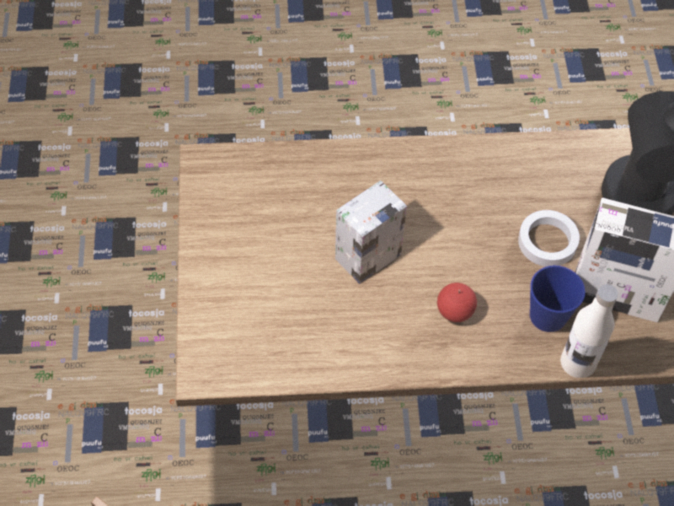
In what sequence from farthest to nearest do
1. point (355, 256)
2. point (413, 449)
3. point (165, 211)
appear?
point (165, 211)
point (413, 449)
point (355, 256)

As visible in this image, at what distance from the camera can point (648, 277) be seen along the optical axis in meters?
1.896

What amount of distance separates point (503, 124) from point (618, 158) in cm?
95.5

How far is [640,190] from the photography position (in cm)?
206.2

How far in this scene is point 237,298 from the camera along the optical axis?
200.9 centimetres

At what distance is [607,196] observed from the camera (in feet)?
6.907

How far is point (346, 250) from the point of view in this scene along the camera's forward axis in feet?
6.518

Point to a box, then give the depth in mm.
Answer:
(629, 258), 1868 mm

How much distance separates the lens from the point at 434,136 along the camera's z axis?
2201 mm

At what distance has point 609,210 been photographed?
185.0cm

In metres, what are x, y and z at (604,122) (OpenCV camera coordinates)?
(0.707, -0.344, 3.084)

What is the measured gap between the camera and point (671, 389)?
8.781 ft

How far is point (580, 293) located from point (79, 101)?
165.8cm

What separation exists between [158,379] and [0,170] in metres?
0.736

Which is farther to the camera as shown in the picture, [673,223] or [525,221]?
[525,221]

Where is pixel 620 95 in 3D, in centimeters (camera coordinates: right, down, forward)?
(76.1, -42.2, 313.3)

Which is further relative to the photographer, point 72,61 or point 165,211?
point 72,61

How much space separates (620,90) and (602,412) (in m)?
0.955
